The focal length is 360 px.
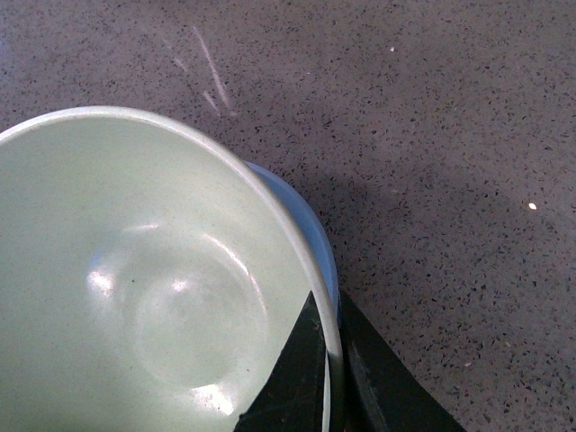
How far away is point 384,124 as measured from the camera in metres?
0.229

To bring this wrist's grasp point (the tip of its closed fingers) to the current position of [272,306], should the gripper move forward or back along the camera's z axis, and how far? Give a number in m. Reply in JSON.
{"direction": "forward", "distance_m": 0.028}

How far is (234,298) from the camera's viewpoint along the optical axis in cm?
13.7

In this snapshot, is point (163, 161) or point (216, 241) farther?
point (216, 241)

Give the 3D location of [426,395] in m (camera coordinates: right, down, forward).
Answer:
(0.025, 0.031, 0.064)

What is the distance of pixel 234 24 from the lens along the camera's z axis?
0.271 metres

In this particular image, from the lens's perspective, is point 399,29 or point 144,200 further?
point 399,29

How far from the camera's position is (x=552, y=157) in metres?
0.207

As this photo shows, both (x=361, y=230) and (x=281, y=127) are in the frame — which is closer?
(x=361, y=230)

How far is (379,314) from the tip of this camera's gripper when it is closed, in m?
0.112

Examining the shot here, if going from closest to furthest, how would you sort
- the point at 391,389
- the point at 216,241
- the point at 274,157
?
the point at 391,389 < the point at 216,241 < the point at 274,157

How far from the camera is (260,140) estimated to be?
0.242m

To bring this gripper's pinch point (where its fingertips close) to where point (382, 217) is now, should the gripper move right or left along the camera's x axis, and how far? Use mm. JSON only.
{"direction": "right", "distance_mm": 48}

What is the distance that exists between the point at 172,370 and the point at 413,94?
211 millimetres

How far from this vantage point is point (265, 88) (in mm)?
251

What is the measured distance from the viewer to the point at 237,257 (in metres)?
0.133

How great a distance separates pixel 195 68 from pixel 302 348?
24.8 centimetres

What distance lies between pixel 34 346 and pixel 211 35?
0.778ft

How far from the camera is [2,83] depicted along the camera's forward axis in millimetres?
294

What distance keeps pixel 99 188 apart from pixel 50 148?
0.96 inches

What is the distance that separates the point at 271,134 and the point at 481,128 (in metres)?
0.132

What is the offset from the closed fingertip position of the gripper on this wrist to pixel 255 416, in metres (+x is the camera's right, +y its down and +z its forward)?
(-0.013, 0.010, -0.041)

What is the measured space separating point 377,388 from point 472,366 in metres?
0.151

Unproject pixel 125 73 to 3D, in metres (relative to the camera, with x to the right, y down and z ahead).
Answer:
(-0.126, -0.114, 0.275)

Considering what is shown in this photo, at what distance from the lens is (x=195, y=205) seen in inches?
4.94

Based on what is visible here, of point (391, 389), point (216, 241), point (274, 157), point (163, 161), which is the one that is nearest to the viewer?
point (391, 389)

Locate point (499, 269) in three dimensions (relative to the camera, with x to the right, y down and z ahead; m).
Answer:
(0.116, 0.027, 0.195)
